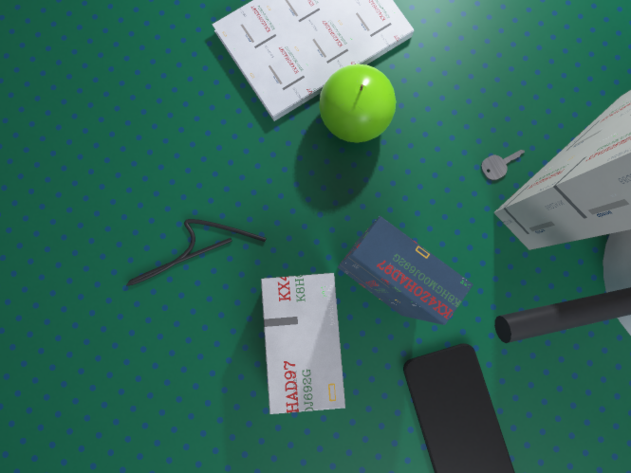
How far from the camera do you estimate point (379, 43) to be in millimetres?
551

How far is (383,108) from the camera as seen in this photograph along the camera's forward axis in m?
0.490

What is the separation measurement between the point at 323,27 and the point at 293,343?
346 mm

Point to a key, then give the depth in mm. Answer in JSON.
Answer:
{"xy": [497, 165], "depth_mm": 548}

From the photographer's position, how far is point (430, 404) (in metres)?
0.513

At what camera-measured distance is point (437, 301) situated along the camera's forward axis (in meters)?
0.364

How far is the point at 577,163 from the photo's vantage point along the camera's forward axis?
1.369 feet

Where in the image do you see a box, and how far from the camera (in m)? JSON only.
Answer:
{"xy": [404, 274], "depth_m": 0.366}

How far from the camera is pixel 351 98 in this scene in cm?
48.3

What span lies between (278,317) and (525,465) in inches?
11.74

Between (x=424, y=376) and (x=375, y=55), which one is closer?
(x=424, y=376)

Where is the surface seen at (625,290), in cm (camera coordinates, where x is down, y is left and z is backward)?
(4.5, -25.9, -41.9)

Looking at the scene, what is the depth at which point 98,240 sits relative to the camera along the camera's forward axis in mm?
535

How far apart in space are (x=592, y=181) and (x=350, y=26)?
316mm

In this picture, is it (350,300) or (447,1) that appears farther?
(447,1)

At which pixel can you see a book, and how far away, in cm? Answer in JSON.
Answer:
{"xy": [312, 29], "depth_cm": 55.1}

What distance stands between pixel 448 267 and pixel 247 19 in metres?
0.367

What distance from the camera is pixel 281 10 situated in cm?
55.3

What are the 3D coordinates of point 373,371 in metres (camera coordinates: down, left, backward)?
(0.140, -0.060, -0.524)
